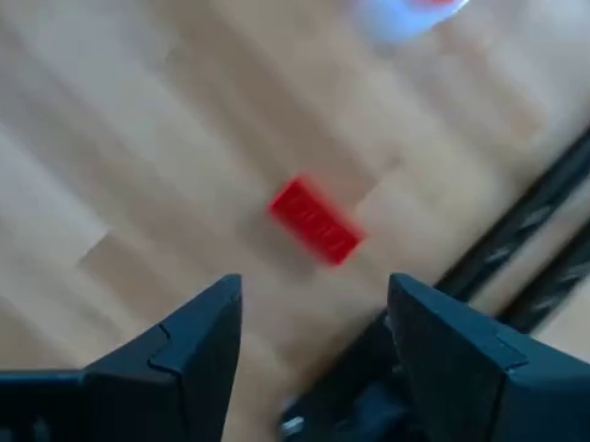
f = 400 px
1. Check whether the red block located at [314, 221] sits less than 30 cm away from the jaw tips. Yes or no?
yes
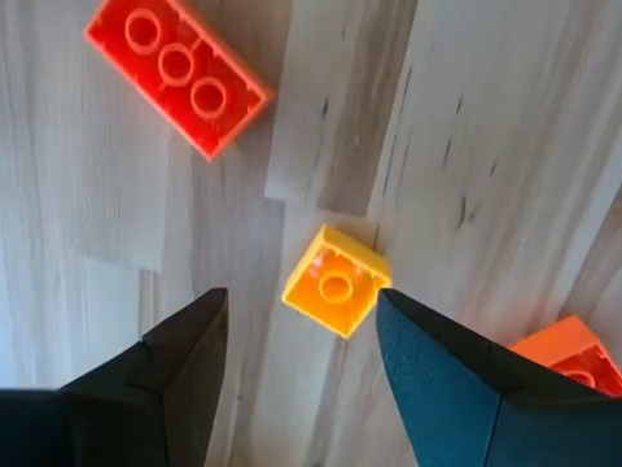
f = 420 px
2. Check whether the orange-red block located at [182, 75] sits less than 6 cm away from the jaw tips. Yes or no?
no
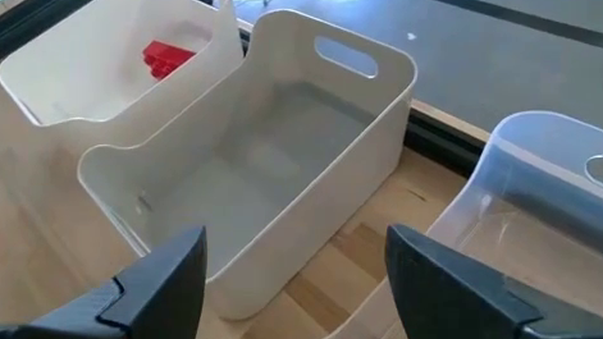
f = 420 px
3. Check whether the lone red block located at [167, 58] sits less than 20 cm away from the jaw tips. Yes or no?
no
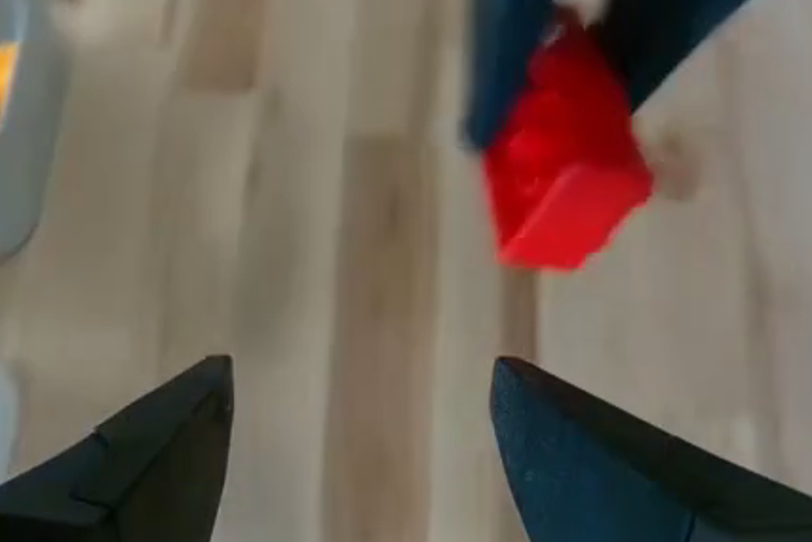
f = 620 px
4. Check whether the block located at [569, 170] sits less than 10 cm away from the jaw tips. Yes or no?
yes
